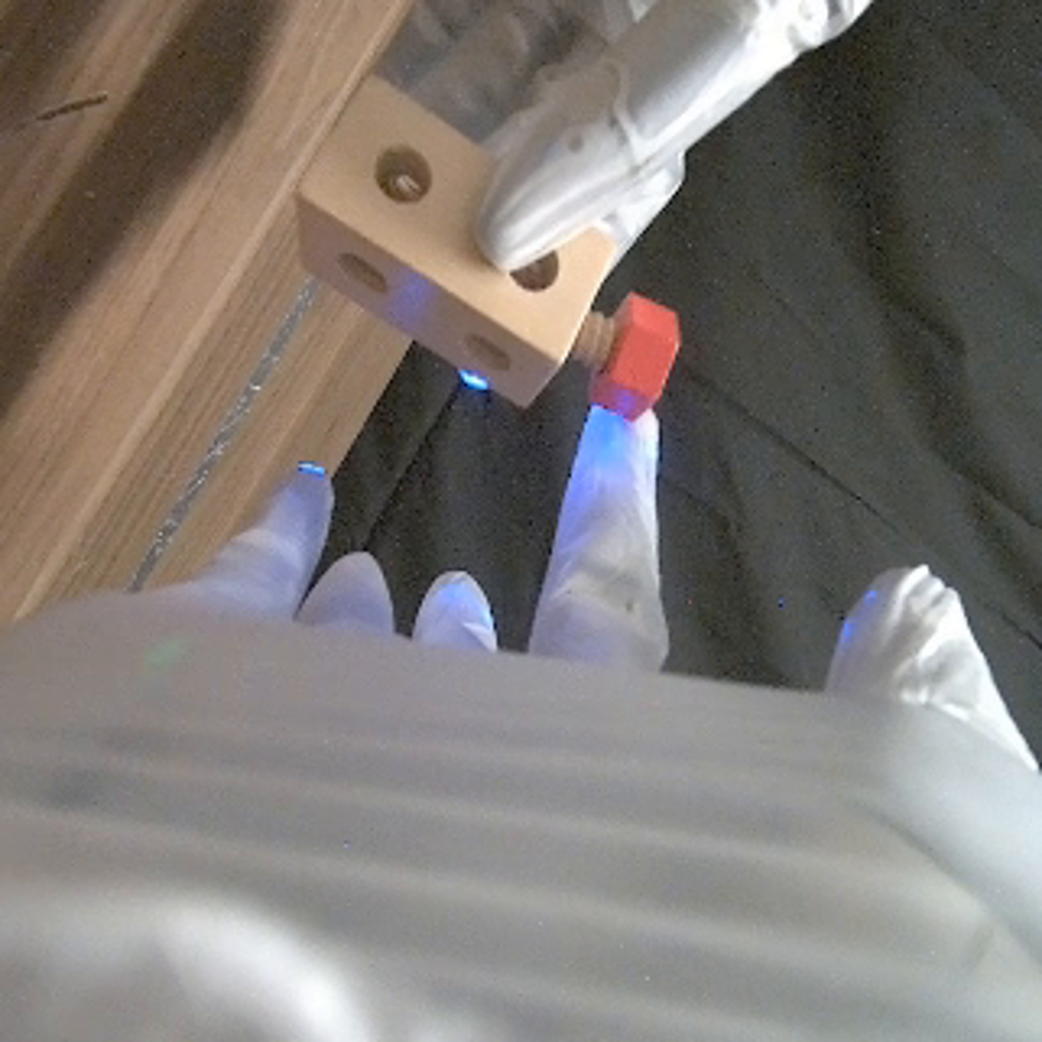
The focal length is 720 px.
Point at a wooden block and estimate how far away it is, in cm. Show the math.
Location: (394, 180)
Edges: (320, 157), (577, 333)
Apparent size = sqrt((577 - 320)^2 + (333 - 157)^2) = 311 px
Physical size: about 5.7 cm
Depth = focal length * physical size / apparent size = 720 * 5.7 / 311 = 13.2 cm
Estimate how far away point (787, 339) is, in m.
0.671
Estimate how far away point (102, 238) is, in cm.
21.5
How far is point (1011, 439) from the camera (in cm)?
69.3
